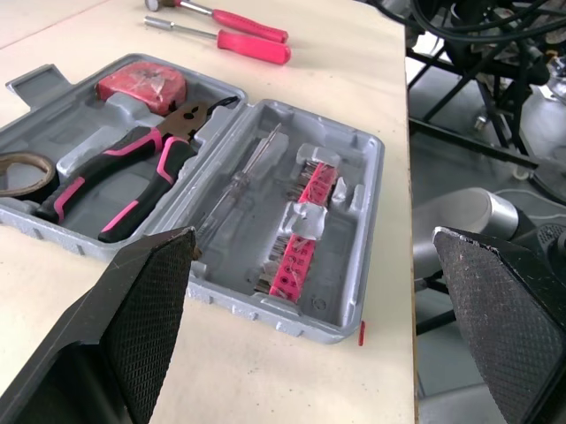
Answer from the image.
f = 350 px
**Question:** The spot at x=104, y=124 is how far from the camera?
**Answer:** Estimated at 25.1 centimeters.

**Question:** The spot at x=493, y=313 is how far from the camera?
**Answer:** Estimated at 7.4 centimeters.

**Question:** The spot at x=157, y=297 is how far from the camera?
**Answer:** Estimated at 7.5 centimeters.

**Question:** The spot at x=212, y=56 is how far from the camera?
**Answer:** Estimated at 38.5 centimeters.

**Question:** The spot at x=102, y=244 is how far from the camera?
**Answer:** Estimated at 17.3 centimeters.

**Question:** The spot at x=257, y=49 is how far from the camera?
**Answer:** Estimated at 39.2 centimeters.

**Question:** distance camera the spot at x=49, y=148
**Answer:** Its depth is about 22.5 centimeters.

